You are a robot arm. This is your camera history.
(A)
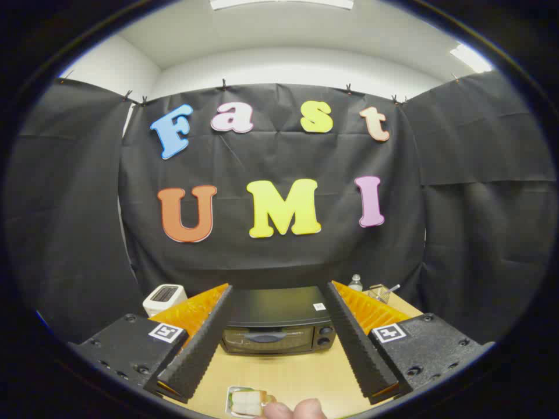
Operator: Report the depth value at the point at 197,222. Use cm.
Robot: Roughly 87.2cm
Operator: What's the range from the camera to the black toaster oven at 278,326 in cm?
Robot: Roughly 39.9cm
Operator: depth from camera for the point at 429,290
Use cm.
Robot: Roughly 83.4cm
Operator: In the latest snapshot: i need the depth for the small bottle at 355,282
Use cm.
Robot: Roughly 64.4cm
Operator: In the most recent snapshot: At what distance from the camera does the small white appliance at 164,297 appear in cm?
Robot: Roughly 54.3cm
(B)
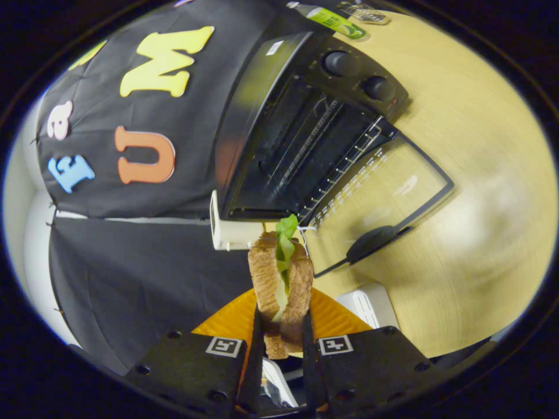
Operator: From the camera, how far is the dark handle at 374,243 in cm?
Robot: Roughly 24.8cm
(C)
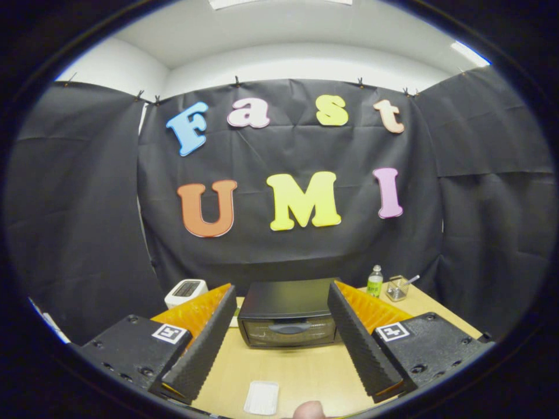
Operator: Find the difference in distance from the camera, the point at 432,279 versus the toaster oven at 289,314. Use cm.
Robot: Roughly 48.3cm
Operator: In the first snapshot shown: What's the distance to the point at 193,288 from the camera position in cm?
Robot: Roughly 83.0cm
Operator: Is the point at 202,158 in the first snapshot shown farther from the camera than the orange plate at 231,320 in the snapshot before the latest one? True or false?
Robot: True
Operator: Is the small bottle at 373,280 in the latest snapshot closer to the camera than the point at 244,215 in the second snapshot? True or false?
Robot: False
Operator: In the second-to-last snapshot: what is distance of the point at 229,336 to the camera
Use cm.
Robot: Roughly 7.0cm
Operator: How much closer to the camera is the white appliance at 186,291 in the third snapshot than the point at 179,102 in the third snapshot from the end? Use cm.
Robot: 32.6cm
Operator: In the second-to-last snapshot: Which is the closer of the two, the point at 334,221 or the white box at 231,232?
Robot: The point at 334,221
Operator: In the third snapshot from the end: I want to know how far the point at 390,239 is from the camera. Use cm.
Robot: Roughly 97.0cm
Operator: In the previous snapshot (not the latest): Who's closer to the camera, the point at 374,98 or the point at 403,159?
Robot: The point at 374,98
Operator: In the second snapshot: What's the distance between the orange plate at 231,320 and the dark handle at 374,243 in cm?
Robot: Roughly 23.4cm
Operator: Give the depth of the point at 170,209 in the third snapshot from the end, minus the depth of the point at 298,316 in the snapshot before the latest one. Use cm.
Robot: 76.5cm
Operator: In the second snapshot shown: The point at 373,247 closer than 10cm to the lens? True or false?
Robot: False
